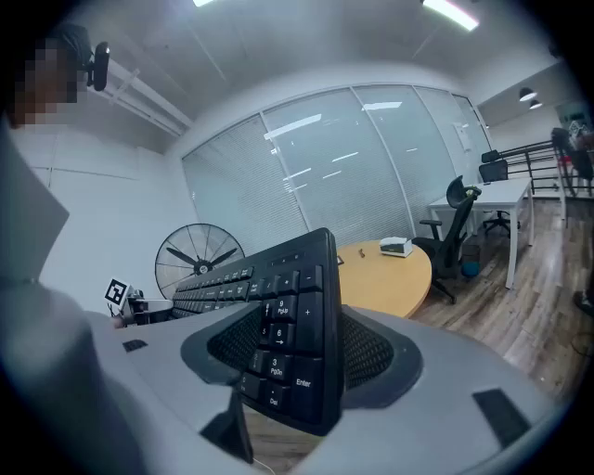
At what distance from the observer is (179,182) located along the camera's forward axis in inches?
49.09

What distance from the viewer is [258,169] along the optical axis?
127.4 cm

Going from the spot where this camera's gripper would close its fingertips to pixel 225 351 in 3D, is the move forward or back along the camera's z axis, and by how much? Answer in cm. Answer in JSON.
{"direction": "back", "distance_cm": 4.7}

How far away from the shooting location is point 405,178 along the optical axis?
4.018 ft

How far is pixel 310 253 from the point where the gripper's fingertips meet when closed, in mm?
43

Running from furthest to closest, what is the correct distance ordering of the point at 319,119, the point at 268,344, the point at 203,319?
the point at 319,119 → the point at 268,344 → the point at 203,319

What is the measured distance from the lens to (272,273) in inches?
4.71

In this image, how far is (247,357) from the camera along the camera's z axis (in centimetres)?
7.9

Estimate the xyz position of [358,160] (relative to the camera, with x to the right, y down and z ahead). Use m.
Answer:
(0.602, -0.757, 1.233)

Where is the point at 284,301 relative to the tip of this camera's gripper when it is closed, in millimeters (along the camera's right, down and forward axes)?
(-4, -2, -4)

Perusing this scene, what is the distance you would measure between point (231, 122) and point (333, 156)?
1.137 metres

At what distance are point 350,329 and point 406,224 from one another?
1.673 meters

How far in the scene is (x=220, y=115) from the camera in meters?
1.164

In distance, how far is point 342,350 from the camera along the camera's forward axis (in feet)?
0.265

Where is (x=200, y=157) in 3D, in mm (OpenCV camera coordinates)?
(-1076, -874, 1250)

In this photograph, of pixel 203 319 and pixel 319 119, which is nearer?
pixel 203 319

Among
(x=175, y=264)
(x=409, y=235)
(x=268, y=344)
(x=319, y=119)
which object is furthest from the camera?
(x=409, y=235)

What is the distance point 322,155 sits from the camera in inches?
48.99

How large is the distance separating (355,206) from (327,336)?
1.376m

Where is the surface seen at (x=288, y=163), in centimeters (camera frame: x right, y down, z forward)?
(-9.7, -70.0, 126.6)

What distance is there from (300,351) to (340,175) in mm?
1416

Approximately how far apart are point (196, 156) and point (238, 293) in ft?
6.010

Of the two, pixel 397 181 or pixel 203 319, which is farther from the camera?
pixel 397 181

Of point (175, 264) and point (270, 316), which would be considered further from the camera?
point (175, 264)

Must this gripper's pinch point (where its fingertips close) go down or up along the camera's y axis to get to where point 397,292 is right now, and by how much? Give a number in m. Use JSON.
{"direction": "down", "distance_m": 0.155}

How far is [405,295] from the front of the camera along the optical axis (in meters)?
0.400

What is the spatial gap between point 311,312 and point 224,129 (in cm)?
179.6
